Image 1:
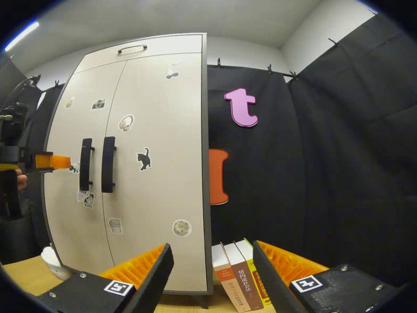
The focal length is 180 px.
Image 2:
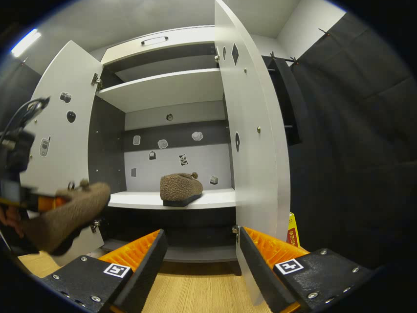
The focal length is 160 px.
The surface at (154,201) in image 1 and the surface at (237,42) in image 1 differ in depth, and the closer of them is the surface at (154,201) in image 1.
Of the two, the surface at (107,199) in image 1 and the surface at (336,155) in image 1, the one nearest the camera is the surface at (107,199) in image 1.
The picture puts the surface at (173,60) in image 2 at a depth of 53.1 cm.
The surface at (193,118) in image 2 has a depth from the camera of 72.8 cm.
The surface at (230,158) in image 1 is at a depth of 91.9 cm.
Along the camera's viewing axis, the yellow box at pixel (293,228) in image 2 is 38.7 cm out.
